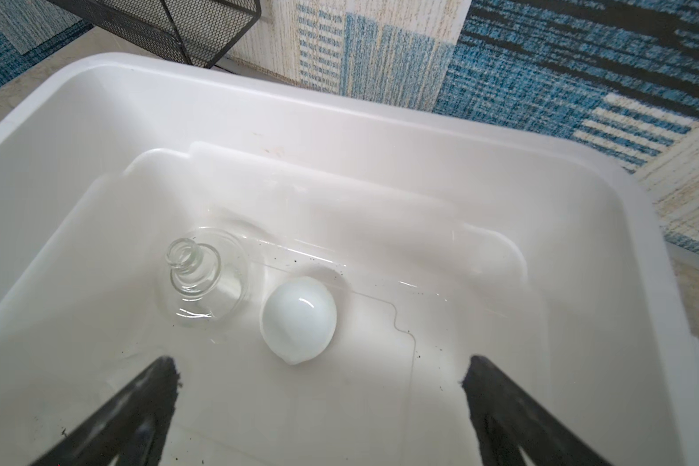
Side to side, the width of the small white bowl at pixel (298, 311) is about 7 cm.
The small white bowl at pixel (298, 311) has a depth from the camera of 27 cm.
